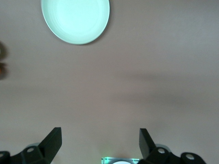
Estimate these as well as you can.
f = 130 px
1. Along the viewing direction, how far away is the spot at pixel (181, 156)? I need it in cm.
9.7 cm
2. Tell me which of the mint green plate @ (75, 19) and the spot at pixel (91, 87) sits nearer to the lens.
the mint green plate @ (75, 19)
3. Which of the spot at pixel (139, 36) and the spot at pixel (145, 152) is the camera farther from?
the spot at pixel (139, 36)
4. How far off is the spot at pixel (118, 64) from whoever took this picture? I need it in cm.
52.6 cm
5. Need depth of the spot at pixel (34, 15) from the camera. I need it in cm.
47.1 cm
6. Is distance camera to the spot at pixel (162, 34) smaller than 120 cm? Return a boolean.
true
